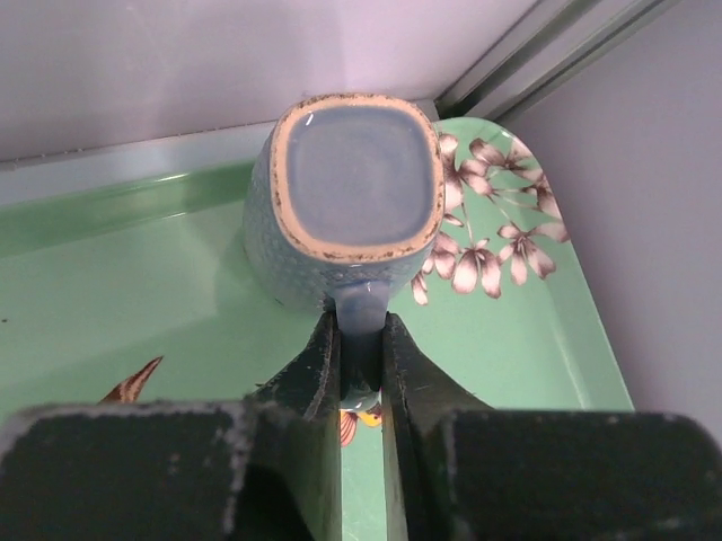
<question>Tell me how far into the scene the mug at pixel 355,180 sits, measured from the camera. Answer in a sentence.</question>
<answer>From where the picture was taken, the mug at pixel 355,180 is about 110mm away.</answer>
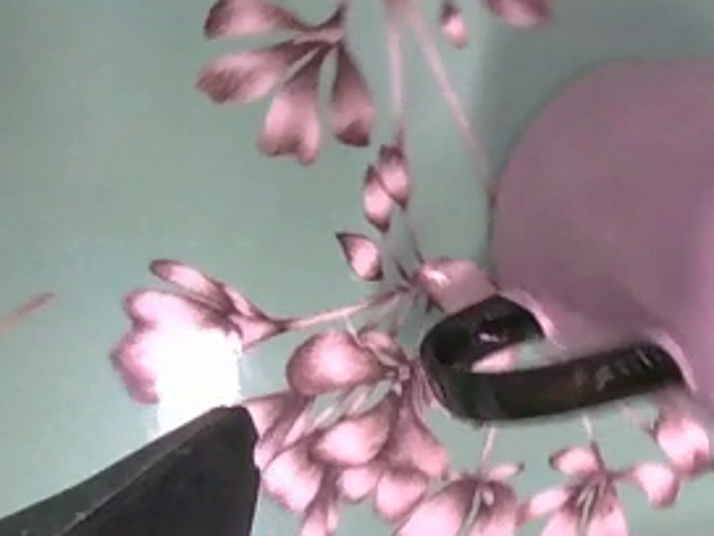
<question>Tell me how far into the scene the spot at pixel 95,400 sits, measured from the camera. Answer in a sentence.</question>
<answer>From where the picture was taken, the spot at pixel 95,400 is about 242mm away.</answer>
